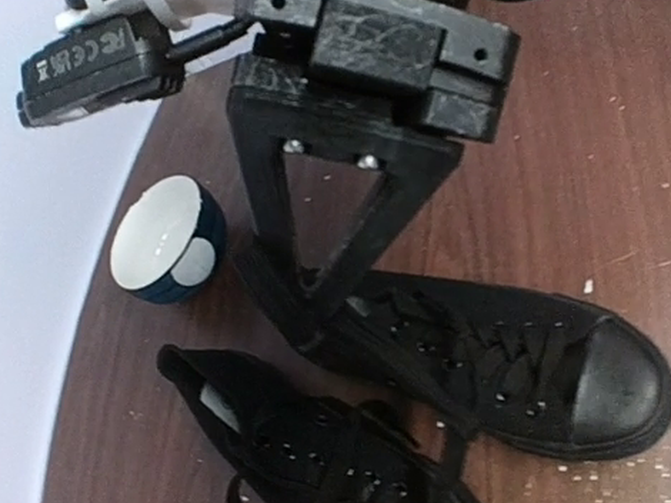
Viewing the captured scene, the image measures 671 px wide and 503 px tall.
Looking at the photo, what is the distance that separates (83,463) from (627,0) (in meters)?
0.69

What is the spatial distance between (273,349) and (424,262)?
130 mm

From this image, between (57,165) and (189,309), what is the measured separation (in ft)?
0.97

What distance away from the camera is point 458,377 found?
9.07 inches

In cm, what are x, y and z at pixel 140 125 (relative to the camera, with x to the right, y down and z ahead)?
(-28.6, -18.6, 65.1)

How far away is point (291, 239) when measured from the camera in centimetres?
14.7

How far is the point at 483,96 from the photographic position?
105 mm

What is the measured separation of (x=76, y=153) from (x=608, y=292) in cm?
60.5

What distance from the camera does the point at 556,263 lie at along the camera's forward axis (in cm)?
28.3

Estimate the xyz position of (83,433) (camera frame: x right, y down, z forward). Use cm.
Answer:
(-26.1, 17.8, 42.0)

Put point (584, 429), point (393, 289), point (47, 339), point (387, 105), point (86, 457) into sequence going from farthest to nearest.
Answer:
point (47, 339) > point (86, 457) > point (393, 289) > point (584, 429) > point (387, 105)

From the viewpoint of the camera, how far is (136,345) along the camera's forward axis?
1.425 feet

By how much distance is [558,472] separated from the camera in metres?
0.23

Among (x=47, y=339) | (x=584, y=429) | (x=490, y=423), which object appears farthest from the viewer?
(x=47, y=339)

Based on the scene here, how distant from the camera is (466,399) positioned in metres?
0.23

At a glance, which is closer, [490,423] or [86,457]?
[490,423]

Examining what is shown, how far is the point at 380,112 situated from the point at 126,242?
0.35 metres

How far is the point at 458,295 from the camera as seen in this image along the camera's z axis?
26.5 centimetres

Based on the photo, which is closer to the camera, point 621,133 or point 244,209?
point 621,133

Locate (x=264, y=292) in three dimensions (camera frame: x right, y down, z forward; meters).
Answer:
(-0.023, 0.013, 0.154)

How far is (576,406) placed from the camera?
20.1 centimetres

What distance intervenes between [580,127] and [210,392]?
0.32 meters

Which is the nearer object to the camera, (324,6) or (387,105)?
(324,6)
